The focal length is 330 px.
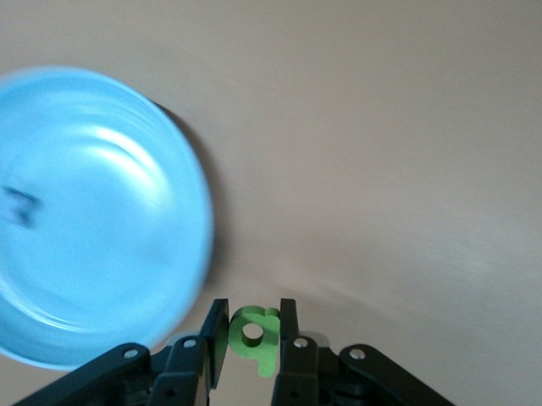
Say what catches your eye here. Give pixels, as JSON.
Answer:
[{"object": "green letter", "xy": [255, 337]}]

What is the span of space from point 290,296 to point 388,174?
0.355ft

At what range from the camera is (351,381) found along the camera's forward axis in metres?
0.104

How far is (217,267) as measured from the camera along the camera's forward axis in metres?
0.233

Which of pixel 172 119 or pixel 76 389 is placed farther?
pixel 172 119

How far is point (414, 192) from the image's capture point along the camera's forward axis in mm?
222

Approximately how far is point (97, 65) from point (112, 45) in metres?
0.018

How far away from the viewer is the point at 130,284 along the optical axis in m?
0.231

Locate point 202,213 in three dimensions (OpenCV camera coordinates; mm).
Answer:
(-45, 4, 208)

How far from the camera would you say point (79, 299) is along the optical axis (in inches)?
9.23

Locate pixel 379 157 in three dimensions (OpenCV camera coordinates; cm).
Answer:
(7.2, -3.3, 22.3)

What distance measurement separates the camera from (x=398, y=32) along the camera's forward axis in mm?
219

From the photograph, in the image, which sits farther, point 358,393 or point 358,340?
point 358,340

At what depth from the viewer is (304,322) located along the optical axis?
231 millimetres

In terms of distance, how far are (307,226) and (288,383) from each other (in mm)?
145

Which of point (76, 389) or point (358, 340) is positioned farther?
point (358, 340)

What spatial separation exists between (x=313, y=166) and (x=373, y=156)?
41mm

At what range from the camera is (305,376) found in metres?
0.092
